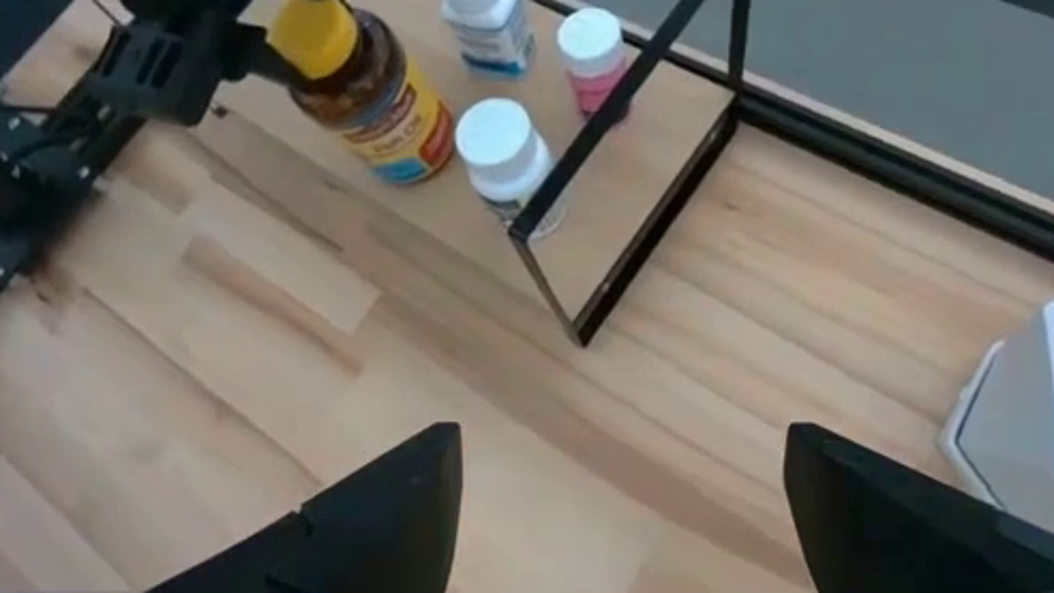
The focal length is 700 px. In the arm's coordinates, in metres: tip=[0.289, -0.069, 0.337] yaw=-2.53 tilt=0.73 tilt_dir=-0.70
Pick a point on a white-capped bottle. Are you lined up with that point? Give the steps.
White-capped bottle: at (502, 146)
Going straight down, the gripper lands at: (709, 547)
Error right in the image ≈ -0.094 m
Error up in the image ≈ 0.206 m
Image right, in the arm's axes = (cos(yaw), sin(yaw)) = (cos(-2.53), sin(-2.53)) = (-0.819, -0.574)
Image up, in the arm's axes = (-sin(yaw), cos(yaw)) = (0.574, -0.819)
Move = error right · image right + error up · image up = -0.094 · (-0.819, -0.574) + 0.206 · (0.574, -0.819) = (0.195, -0.115) m
Goal = tip + move = (0.289, -0.069) + (0.195, -0.115) = (0.484, -0.184) m
Distance to move = √(0.195² + (-0.115)²) = 0.226 m
Lined up (within 0.02 m)? 0.226 ≥ 0.02, so no
